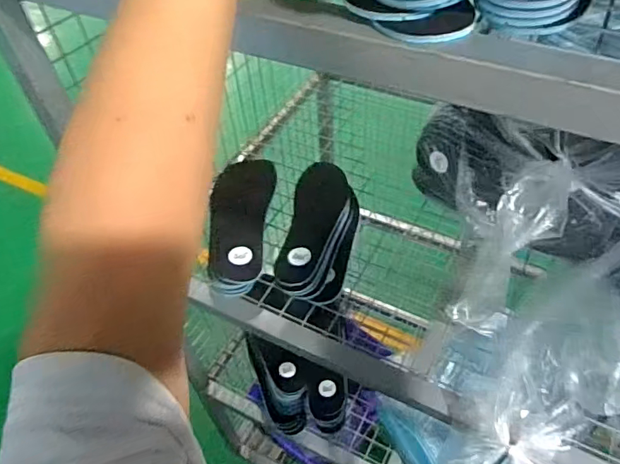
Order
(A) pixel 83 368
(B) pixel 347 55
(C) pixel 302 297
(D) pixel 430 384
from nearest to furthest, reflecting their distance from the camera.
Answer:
(A) pixel 83 368
(B) pixel 347 55
(D) pixel 430 384
(C) pixel 302 297

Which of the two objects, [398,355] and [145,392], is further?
[398,355]

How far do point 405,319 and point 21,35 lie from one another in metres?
0.459

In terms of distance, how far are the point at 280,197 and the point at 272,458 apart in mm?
784

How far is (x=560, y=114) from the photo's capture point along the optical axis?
231mm

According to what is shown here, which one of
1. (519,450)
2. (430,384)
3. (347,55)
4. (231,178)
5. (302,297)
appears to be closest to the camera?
(347,55)

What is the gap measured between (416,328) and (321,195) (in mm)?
215

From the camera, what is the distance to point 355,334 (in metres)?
0.555

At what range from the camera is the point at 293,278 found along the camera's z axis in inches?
22.99

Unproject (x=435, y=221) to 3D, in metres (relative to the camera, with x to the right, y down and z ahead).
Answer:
(0.173, -0.015, 0.663)

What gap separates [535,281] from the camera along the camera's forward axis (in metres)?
0.537

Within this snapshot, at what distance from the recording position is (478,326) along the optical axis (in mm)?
529

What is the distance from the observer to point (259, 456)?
1.178 metres

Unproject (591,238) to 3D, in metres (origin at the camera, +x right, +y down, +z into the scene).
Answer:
(0.310, 0.007, 0.529)

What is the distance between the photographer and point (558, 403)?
475 mm

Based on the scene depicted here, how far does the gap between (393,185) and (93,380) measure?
0.585 m

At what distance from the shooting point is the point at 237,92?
726 millimetres

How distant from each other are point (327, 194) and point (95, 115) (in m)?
0.484

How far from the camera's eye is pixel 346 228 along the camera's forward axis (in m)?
0.635

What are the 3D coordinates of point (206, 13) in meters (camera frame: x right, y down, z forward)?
(-0.040, -0.085, 0.191)

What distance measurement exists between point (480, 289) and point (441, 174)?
0.146 meters

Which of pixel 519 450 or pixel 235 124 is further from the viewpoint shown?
pixel 235 124
